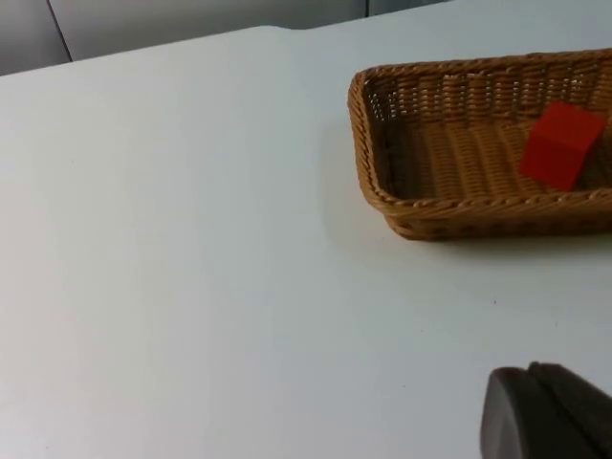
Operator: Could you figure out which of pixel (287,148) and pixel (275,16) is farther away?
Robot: pixel (275,16)
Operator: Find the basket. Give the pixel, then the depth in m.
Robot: (382,191), 0.475 meters
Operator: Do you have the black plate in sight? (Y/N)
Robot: N
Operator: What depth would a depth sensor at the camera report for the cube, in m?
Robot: 0.512
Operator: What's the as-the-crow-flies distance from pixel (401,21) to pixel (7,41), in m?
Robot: 0.512
